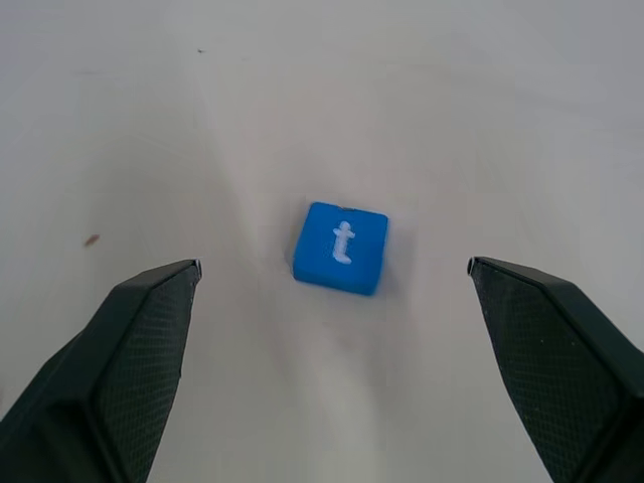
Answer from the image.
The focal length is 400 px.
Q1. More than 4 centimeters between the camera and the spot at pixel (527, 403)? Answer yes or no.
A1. yes

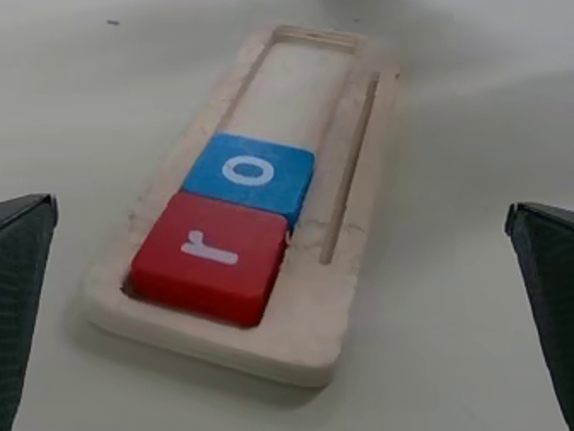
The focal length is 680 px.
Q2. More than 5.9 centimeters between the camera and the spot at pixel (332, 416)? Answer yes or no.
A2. yes

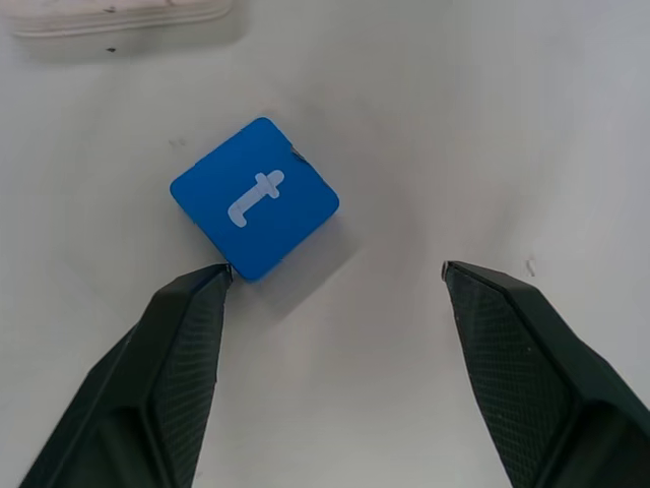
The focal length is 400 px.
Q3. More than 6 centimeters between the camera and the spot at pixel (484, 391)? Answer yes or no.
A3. yes

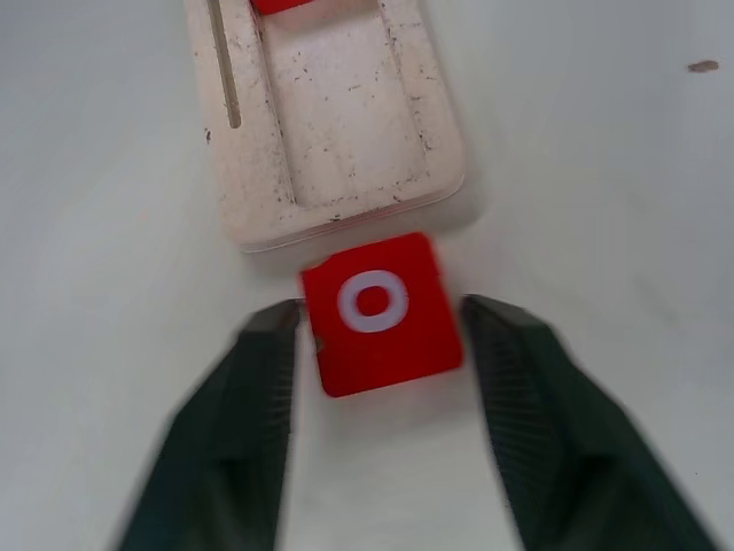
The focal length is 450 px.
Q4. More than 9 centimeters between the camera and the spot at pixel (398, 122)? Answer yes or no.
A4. yes

